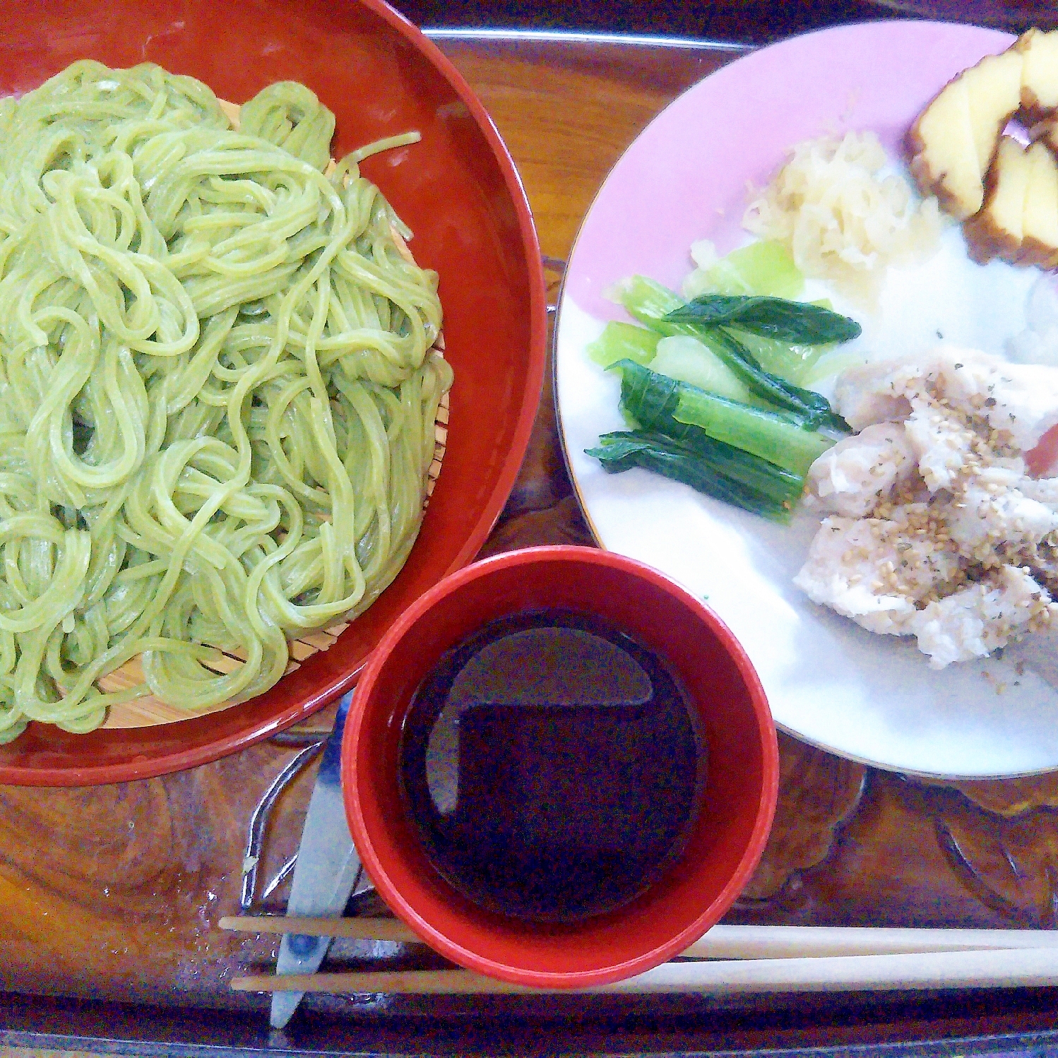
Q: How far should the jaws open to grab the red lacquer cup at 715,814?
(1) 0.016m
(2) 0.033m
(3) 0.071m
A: 3
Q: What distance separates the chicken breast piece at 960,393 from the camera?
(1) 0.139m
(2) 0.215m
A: 2
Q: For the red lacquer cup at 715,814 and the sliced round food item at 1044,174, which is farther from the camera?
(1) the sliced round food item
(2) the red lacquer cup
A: 1
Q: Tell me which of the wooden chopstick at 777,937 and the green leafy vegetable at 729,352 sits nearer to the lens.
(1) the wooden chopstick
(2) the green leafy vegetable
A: 1
